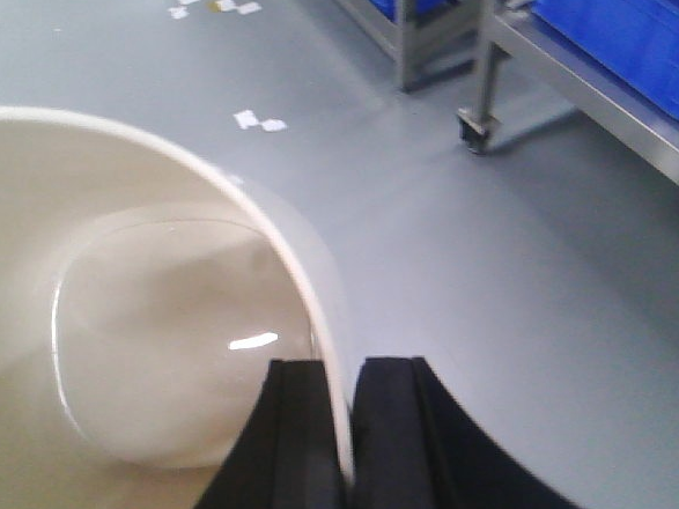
The white bin at (150, 332) is how far from the camera, in centimetres? Number only.
Answer: 22.2
The spot at (189, 432) is how far from the camera, in centimetres? Number only.
Answer: 21.5
The spot at (310, 49) is how far from the camera, in centimetres? Number only.
Answer: 186.3
